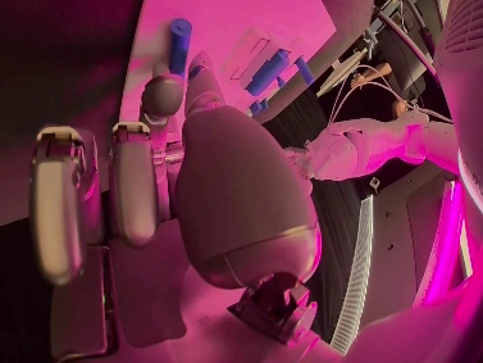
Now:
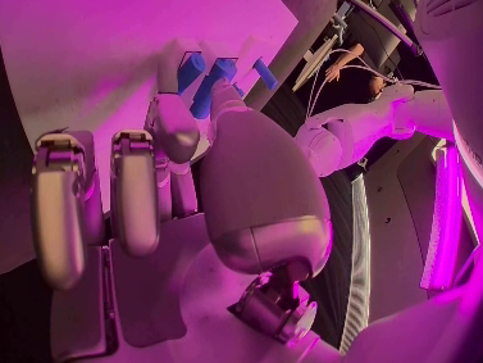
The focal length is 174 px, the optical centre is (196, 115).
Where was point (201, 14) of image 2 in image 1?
[273, 10]
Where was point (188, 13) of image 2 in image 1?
[266, 8]
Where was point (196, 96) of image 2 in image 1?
[256, 76]
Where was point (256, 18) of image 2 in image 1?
[306, 21]
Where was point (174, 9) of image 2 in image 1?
[259, 2]
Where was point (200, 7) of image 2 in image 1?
[274, 5]
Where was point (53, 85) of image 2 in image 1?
[163, 36]
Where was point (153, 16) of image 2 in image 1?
[245, 3]
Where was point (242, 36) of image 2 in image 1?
[293, 34]
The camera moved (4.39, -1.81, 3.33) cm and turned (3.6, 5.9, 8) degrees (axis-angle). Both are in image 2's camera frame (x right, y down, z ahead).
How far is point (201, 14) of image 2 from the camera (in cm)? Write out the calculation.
In image 1: (273, 10)
Lens distortion: too large to triangulate
Depth ~ 12.7 cm
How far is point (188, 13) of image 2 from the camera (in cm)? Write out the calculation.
In image 1: (266, 8)
Lens distortion: too large to triangulate
Depth ~ 11.8 cm
